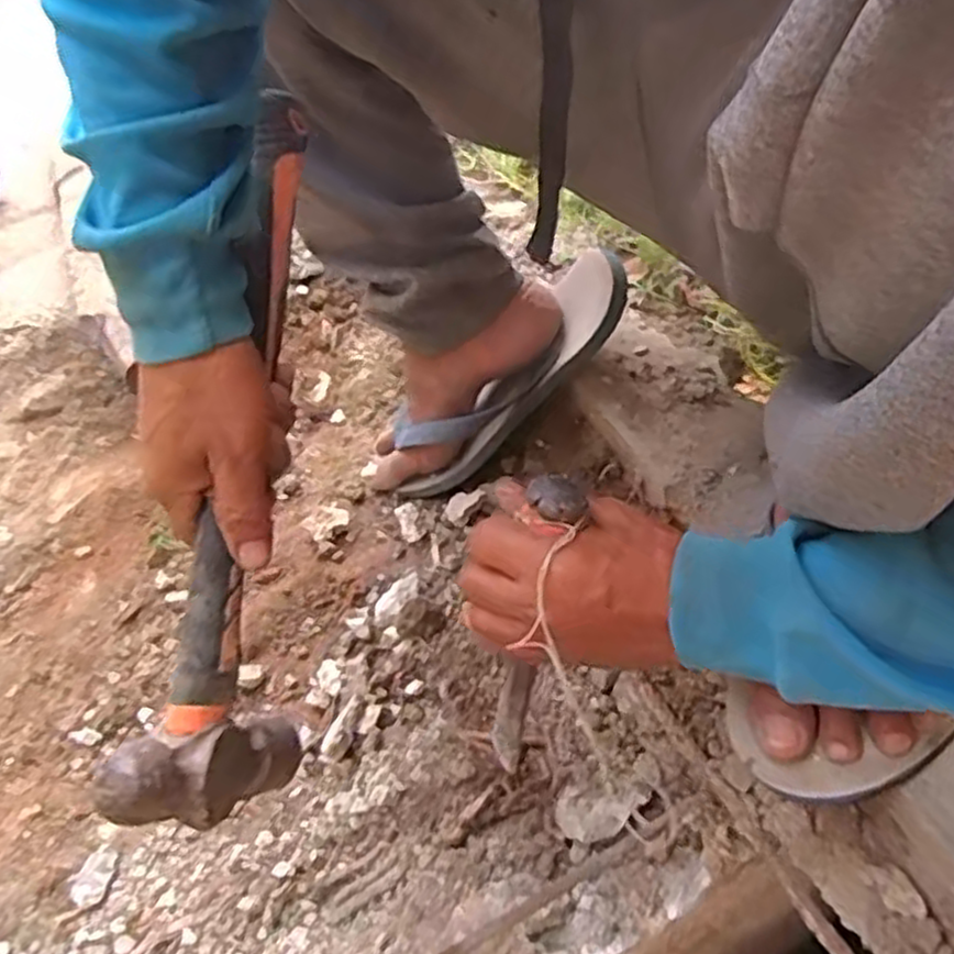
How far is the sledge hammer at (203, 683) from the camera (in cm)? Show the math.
Edges: (296, 102), (114, 824)
Real span parallel to the image plane ≈ 37.2 cm
Apparent span = sqrt((296 - 114)^2 + (824 - 102)^2) = 745 px
Focal length ≈ 810 px
Depth = focal length * real span / apparent span = 810 * 37.2 / 745 = 40.4 cm
